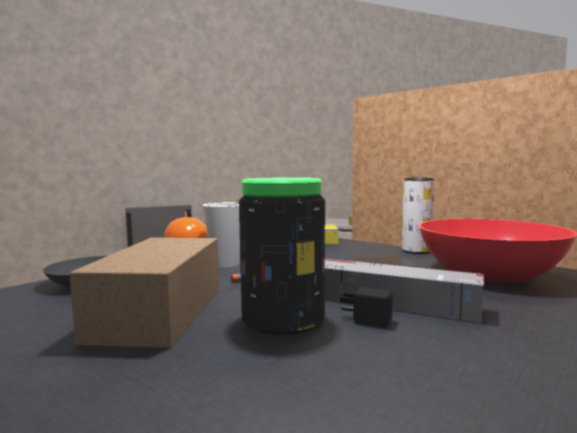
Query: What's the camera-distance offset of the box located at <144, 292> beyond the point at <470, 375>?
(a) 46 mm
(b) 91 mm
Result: a
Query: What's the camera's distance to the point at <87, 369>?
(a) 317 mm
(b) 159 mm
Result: a
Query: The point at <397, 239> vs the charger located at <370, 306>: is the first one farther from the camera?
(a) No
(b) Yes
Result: b
